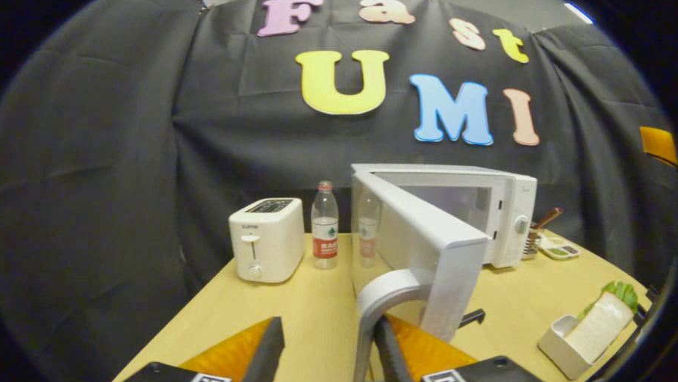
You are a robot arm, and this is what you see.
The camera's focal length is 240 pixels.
- less depth (pixel <440, 114> vs the white microwave at <506, 204>): white microwave at <506, 204>
- the wooden table at <297, 312>-to-pixel <175, 99> depth gap (cm): 33.3
- depth to pixel <384, 280> (cm): 12.9
- lens-to-pixel <404, 242> distance (cm): 14.9
- white toaster (x, y): <266, 238>
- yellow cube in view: no
